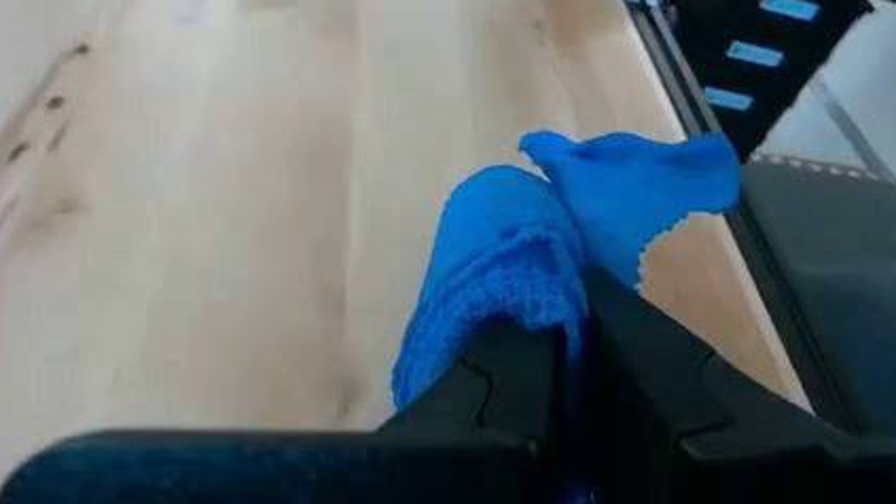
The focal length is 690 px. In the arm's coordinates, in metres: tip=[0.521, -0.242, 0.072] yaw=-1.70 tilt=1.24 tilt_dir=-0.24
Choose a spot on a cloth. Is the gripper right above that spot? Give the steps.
Cloth: at (528, 259)
Where the gripper would land: (553, 298)
Gap right in the image ≈ -0.010 m
Gap up in the image ≈ -0.007 m (measured in the arm's xy plane; from this camera angle, the point appears above the landing spot)
Image right, in the arm's axes = (cos(yaw), sin(yaw)) = (cos(-1.70), sin(-1.70)) = (-0.129, -0.992)
Image up, in the arm's axes = (-sin(yaw), cos(yaw)) = (0.992, -0.129)
Move = gap right × image right + gap up × image up = -0.010 × (-0.129, -0.992) + (-0.007) × (0.992, -0.129) = (-0.006, 0.011) m
Target = tip + move = (0.521, -0.242) + (-0.006, 0.011) = (0.515, -0.231) m
Length of the move = √((-0.006)² + 0.011²) = 0.013 m
Lined up (within 0.02 m)? 0.013 < 0.02, so yes
